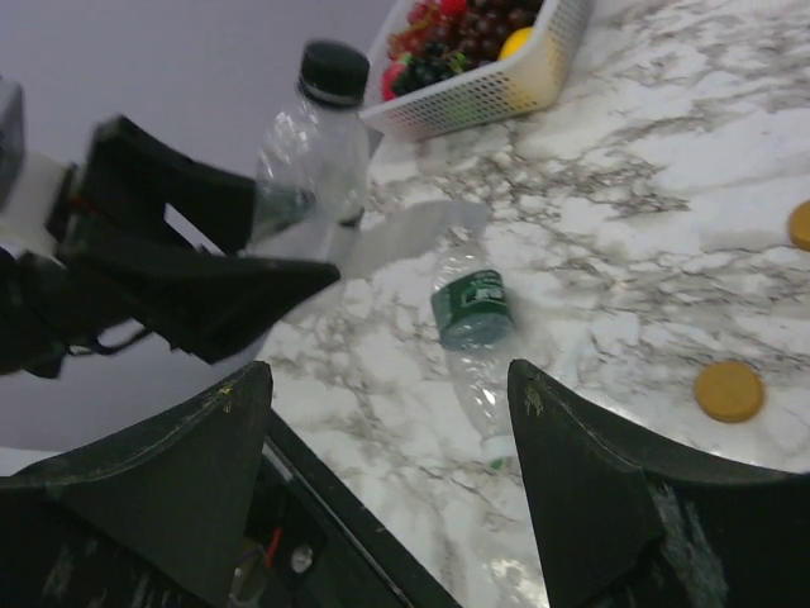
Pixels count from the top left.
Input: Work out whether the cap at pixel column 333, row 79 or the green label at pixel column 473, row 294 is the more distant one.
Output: green label
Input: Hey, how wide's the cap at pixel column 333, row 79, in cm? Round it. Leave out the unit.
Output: 3
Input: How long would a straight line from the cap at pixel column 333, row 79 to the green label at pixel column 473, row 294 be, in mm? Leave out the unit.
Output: 286
